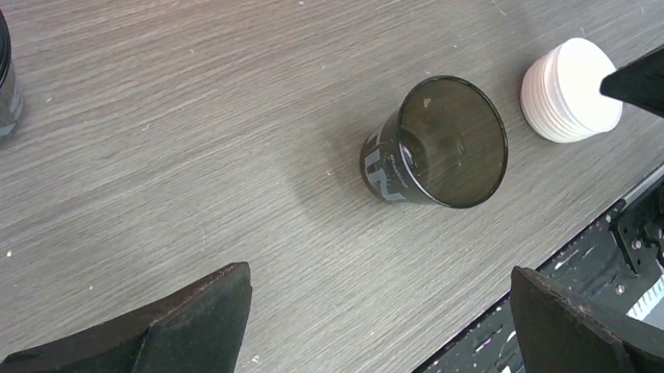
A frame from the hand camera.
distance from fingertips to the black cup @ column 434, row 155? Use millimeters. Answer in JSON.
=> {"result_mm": 239}
